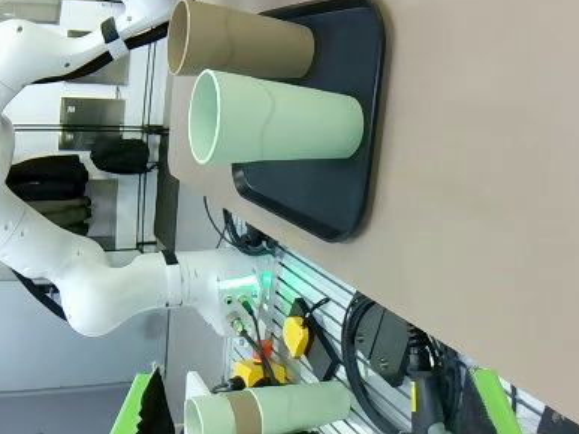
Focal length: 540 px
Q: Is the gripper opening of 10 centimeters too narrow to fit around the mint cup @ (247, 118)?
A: no
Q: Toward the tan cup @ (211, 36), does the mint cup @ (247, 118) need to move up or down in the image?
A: up
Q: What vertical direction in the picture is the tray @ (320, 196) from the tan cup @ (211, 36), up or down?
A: down
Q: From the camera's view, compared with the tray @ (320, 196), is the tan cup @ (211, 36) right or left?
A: left
